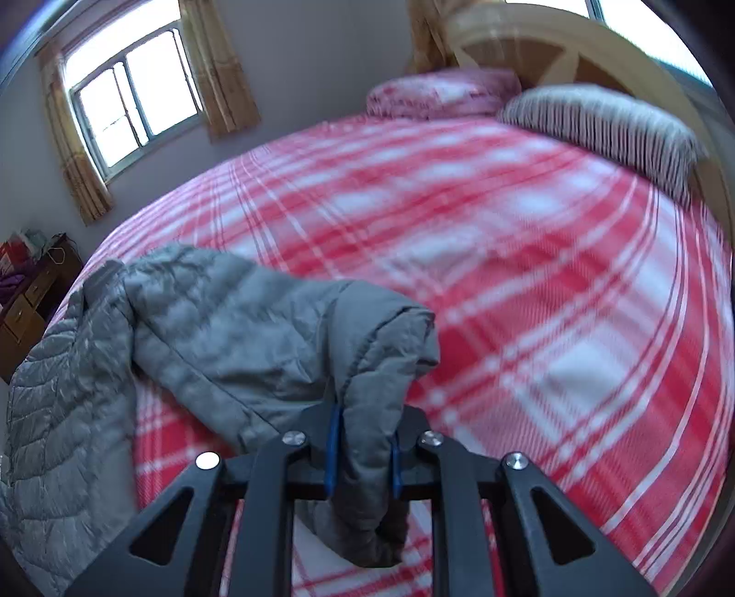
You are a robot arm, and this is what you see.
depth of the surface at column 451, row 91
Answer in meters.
0.666 meters
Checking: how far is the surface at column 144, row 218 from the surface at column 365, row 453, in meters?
1.162 meters
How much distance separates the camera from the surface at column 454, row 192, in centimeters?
31.6 centimeters
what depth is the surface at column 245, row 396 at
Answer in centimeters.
16.9 centimeters
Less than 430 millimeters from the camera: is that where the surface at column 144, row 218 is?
no
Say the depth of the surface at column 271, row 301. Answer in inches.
8.8 inches
